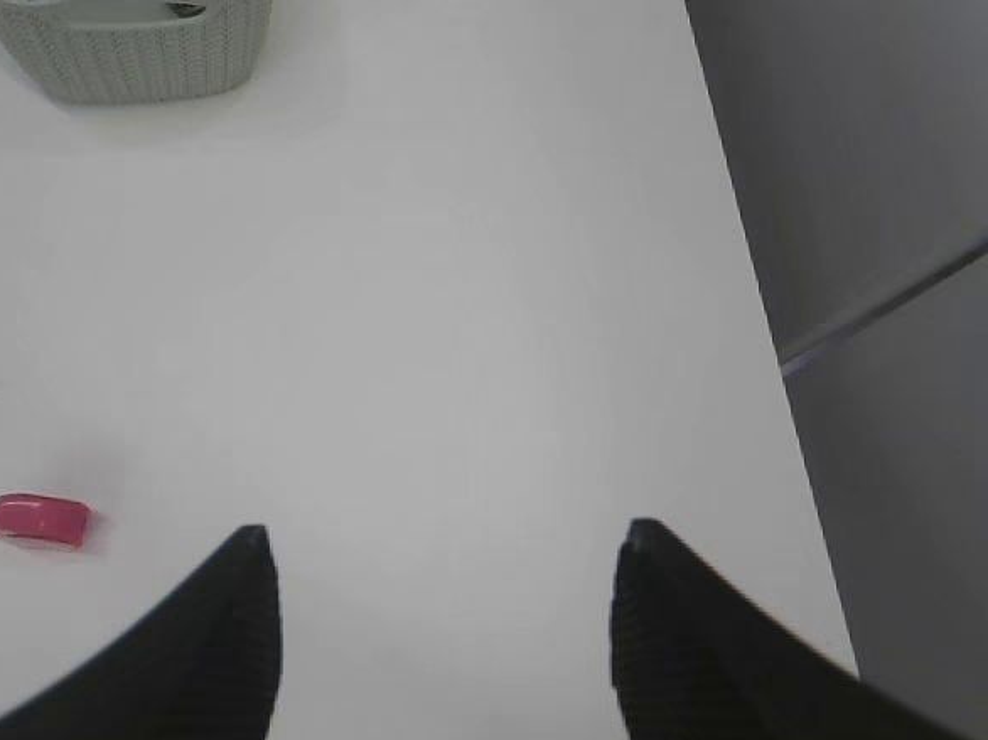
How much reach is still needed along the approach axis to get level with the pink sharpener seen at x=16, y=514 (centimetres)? 20.5 centimetres.
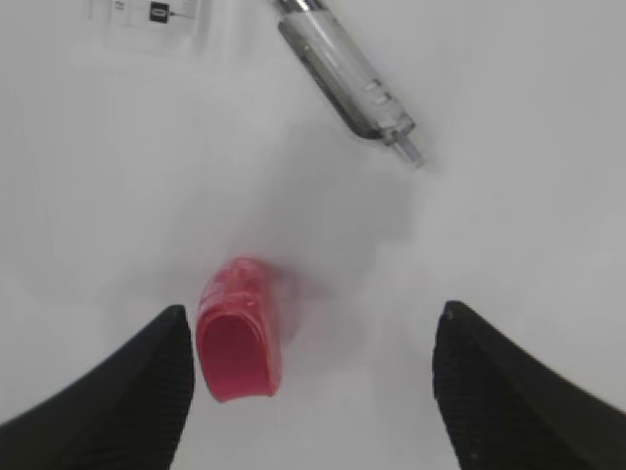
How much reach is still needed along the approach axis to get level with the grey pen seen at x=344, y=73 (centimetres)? 4.2 centimetres.
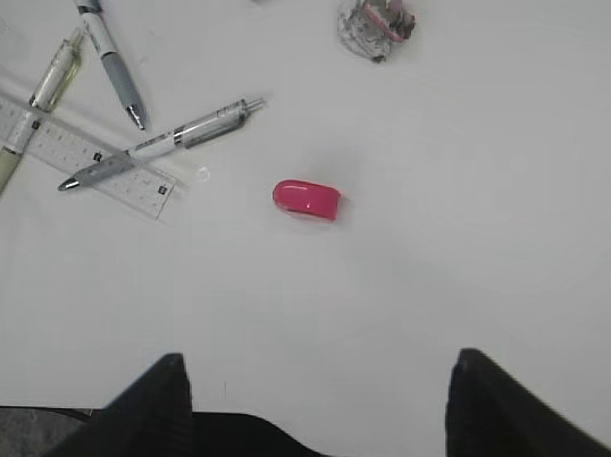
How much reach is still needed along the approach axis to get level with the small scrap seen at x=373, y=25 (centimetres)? 25.5 centimetres.
